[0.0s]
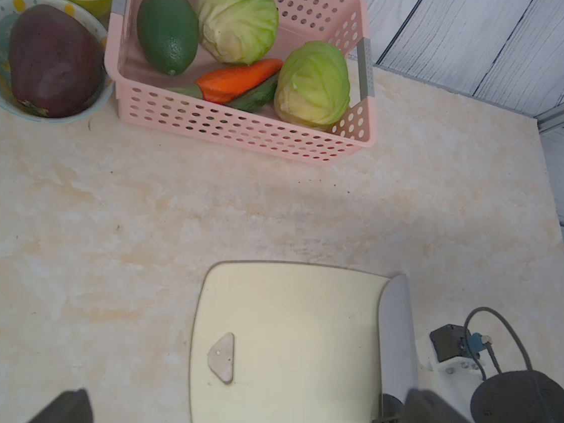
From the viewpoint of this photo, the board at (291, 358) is 0.38 m away.
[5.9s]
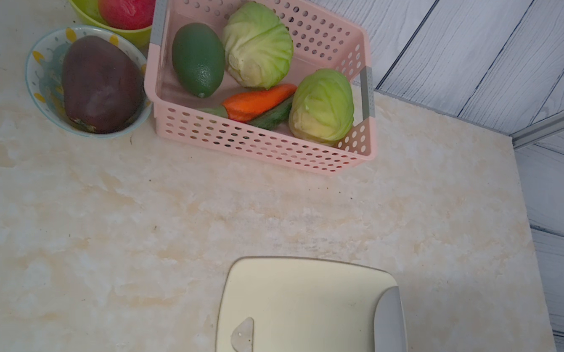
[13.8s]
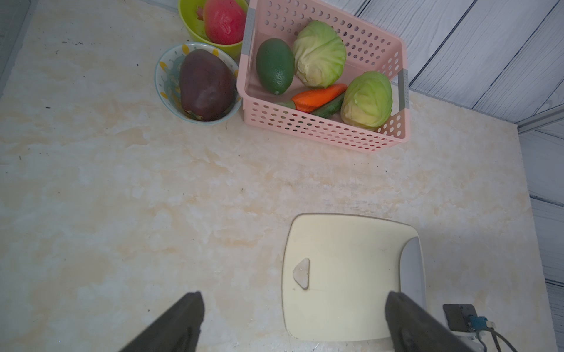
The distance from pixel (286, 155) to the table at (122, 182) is 0.25 m.
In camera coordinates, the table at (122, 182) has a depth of 0.28 m.
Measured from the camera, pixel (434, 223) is 0.43 m away.
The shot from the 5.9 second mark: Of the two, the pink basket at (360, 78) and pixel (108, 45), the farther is the pink basket at (360, 78).
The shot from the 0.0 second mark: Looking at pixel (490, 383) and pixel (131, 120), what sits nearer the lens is pixel (490, 383).
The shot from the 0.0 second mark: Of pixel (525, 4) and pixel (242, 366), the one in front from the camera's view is pixel (242, 366).
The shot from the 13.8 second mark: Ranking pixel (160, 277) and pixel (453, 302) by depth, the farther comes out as pixel (453, 302).
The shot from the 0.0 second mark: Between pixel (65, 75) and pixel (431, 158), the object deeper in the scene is pixel (431, 158).
